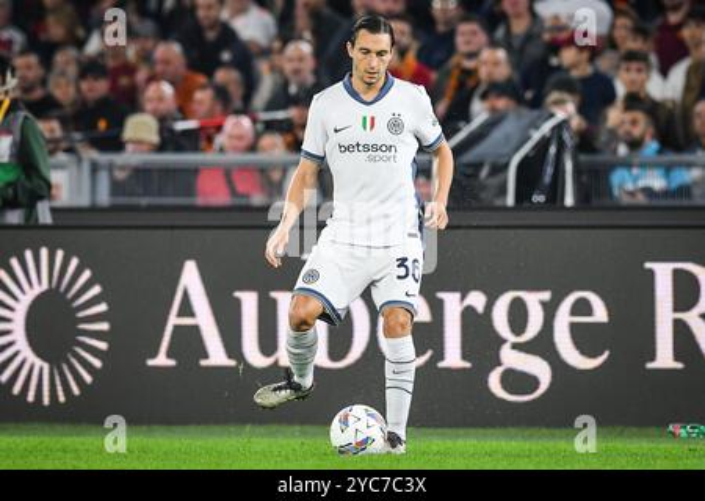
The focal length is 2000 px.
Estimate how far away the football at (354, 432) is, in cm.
1057.0
